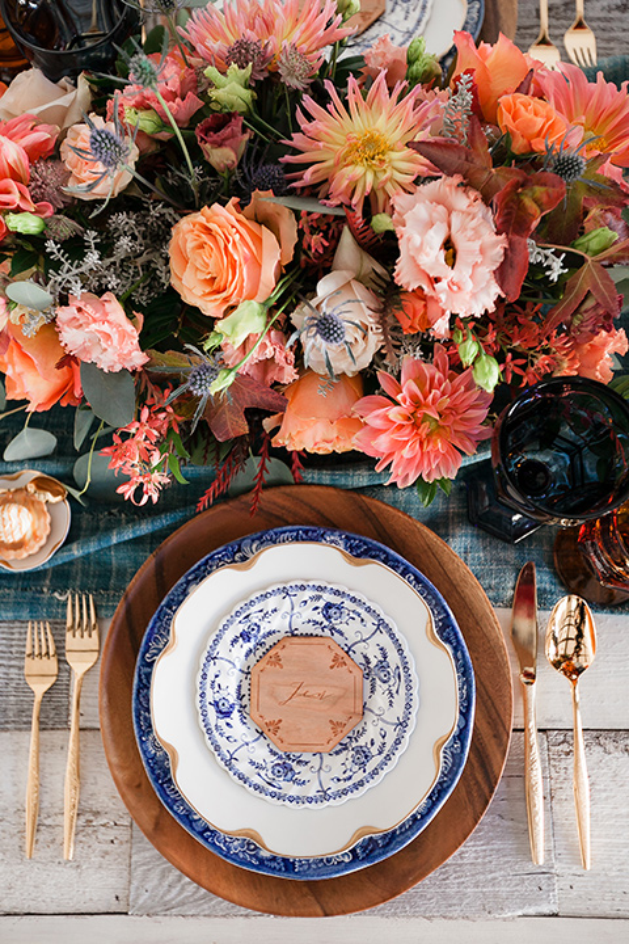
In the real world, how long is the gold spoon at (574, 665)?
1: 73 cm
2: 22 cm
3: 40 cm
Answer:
2
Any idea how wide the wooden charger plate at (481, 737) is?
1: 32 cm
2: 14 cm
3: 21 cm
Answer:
1
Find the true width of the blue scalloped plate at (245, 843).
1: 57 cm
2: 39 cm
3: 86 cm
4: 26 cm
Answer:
4
